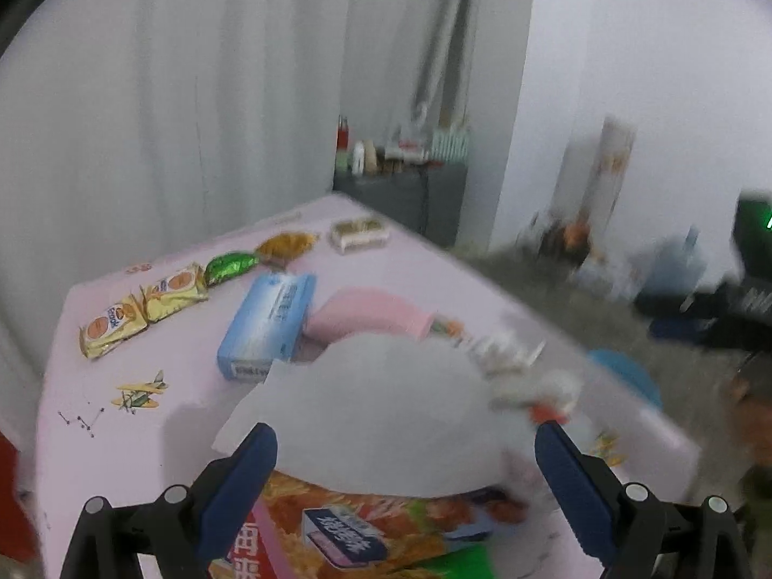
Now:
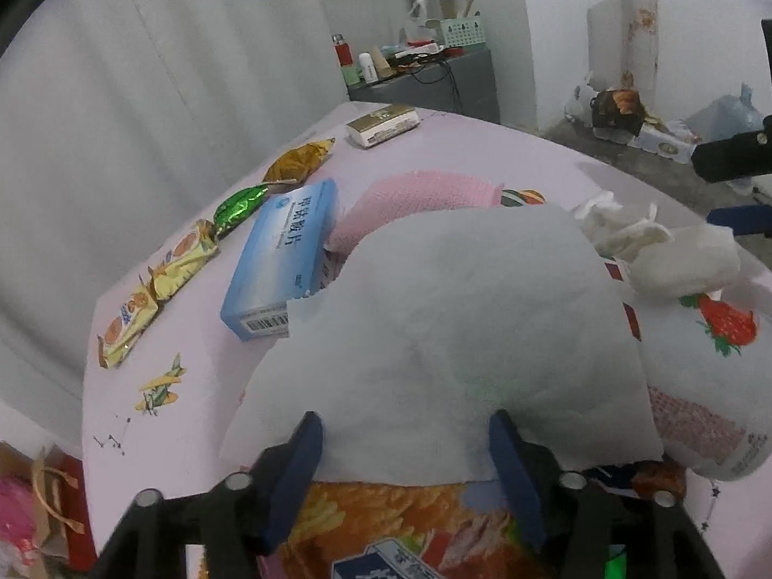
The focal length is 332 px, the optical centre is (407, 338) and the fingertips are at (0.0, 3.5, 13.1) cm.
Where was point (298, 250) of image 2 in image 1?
[284, 326]
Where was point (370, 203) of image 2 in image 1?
[337, 308]
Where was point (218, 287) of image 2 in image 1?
[208, 329]
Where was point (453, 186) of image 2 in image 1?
[401, 310]
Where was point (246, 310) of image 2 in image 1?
[239, 358]
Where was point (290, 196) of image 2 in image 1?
[280, 278]
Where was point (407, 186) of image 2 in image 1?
[365, 301]
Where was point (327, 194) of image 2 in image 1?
[309, 288]
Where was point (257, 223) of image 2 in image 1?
[251, 291]
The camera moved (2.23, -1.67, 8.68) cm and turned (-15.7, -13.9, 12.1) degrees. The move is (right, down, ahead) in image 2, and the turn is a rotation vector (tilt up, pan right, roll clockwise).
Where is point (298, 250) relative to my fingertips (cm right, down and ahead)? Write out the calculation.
Match in image 1: (284, 326)
Lens distortion: small
With the camera's turn undone = (284, 326) rotated by (15.7, 13.9, -12.1) degrees = (357, 253)
Parallax in x = 357 - 298 = 59 px
Pixels from centre = 357 - 407 = -50 px
Depth = (focal length · move right - pixels from centre · move ahead) / parallax = (332 · 2.23 - (-50) · 8.68) / 59 = (740.36 - (-434)) / 59 = 1174.36 / 59 = 19.9 cm
Right of the camera ≈ -6.9 cm
Down from the camera ≈ -5.5 cm
From the fingertips = (right, down, depth) - fingertips = (-6.9, -5.5, 19.9) - (0.0, 3.5, 13.1) = (-6.9, -9.0, 6.8) cm
Between the fingers? no
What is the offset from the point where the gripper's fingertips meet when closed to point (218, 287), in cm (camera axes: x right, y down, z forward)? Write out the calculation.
Match in image 1: (208, 329)
Lens distortion: too large to triangulate
Depth by eye ≈ 25.6 cm
Right of the camera ≈ -16.7 cm
Down from the camera ≈ -4.5 cm
From the fingertips = (right, down, depth) - fingertips = (-16.7, -4.5, 25.6) - (0.0, 3.5, 13.1) = (-16.7, -8.0, 12.5) cm
Between the fingers? no
